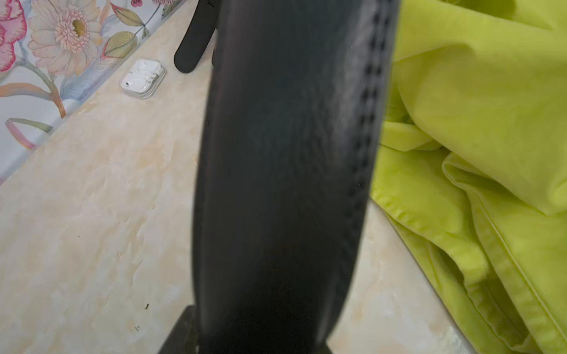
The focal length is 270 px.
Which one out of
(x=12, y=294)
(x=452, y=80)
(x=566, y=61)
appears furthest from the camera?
(x=12, y=294)

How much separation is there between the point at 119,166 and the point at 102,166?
30 mm

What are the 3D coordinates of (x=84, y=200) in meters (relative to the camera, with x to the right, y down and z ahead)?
(-0.260, 0.029, 0.321)

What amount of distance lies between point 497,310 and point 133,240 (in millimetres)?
324

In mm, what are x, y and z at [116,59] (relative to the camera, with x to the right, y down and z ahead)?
(-301, -200, 444)

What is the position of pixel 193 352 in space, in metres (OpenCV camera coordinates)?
(-0.026, 0.046, 0.074)

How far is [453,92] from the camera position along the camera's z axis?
0.634ft

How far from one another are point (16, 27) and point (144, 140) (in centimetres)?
23.2

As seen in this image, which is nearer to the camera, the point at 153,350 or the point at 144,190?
the point at 153,350

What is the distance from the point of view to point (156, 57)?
40.8 cm

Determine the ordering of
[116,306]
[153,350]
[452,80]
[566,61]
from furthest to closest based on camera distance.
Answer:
[116,306] > [153,350] > [452,80] > [566,61]

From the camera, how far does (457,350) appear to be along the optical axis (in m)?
0.211

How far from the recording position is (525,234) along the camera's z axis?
0.202m

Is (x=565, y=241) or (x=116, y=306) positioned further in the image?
(x=116, y=306)

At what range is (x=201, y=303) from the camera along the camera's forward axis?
6.1cm

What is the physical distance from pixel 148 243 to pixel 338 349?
20.8 cm

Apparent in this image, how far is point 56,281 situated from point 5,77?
0.943 feet

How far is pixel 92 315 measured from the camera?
0.261 meters

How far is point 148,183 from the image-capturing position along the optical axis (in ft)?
1.033

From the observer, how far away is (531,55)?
0.160 metres

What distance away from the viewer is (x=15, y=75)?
0.340 metres

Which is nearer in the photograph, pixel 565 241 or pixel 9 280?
pixel 565 241

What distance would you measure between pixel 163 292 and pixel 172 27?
395 mm
